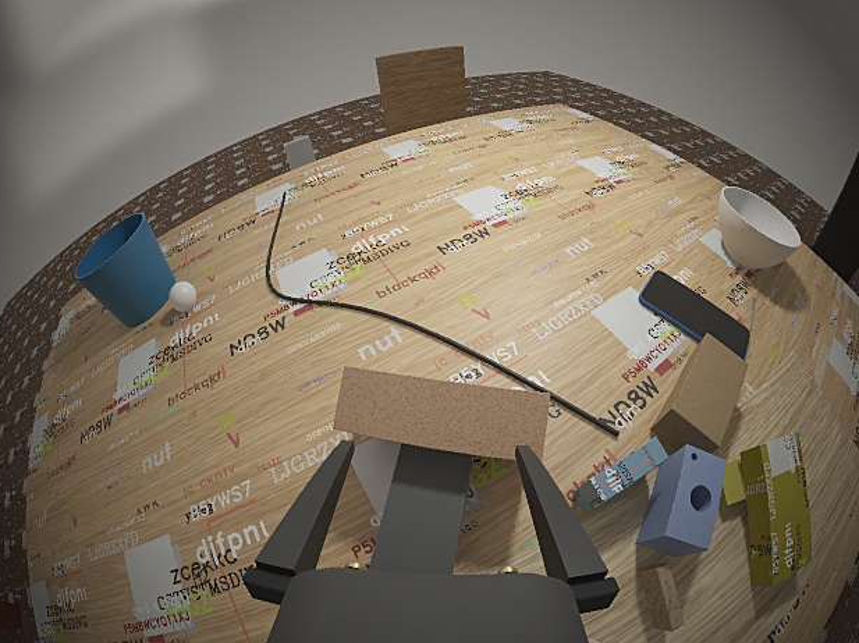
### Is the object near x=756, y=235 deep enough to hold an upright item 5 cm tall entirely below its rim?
yes

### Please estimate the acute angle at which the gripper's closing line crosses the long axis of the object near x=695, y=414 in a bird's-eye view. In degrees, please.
44

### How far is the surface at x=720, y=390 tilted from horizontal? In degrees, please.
0

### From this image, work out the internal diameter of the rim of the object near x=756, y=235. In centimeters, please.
15

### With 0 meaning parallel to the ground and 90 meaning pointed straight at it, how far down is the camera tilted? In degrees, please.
50

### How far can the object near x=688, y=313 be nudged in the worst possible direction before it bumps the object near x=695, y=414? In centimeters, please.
3

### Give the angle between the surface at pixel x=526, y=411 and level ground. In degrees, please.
23

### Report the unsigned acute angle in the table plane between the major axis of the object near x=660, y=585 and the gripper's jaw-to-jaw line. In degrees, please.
79

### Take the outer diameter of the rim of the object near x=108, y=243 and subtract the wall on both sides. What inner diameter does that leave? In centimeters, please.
14

